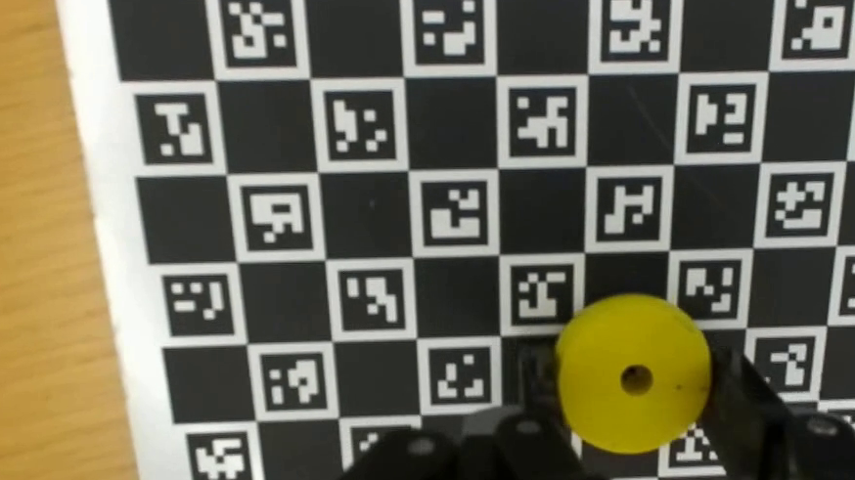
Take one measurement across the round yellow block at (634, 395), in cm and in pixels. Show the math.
True size ≈ 3.7 cm
Opposite edges: (631, 294), (636, 452)
Size in pixels = √((636 - 631)² + (452 - 294)²) = 158 px
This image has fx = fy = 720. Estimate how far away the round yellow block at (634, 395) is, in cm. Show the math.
Depth = focal length · true size / size in pixels = 720 · 3.7 / 158 = 16.9 cm
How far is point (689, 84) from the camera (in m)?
0.158
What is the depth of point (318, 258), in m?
0.164
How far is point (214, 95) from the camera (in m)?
0.152
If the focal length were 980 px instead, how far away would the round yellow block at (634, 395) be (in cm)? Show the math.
Depth = focal length · true size / size in pixels = 980 · 3.7 / 158 = 22.9 cm
